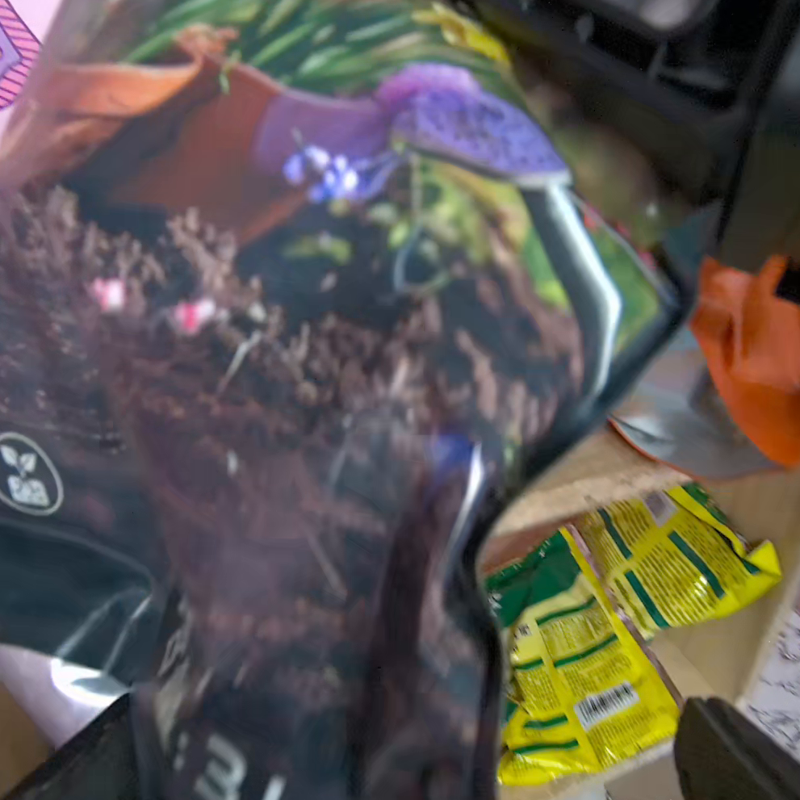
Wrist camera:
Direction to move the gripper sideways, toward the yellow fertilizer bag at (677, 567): right.
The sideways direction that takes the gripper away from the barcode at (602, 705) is left.
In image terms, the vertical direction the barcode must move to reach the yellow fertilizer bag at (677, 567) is up.
